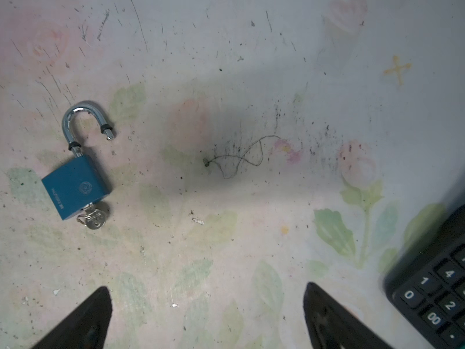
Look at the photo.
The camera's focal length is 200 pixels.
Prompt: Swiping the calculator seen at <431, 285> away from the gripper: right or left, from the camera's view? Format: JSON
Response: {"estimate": "right"}

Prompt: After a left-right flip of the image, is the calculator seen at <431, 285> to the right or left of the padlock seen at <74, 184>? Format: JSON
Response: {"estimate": "left"}

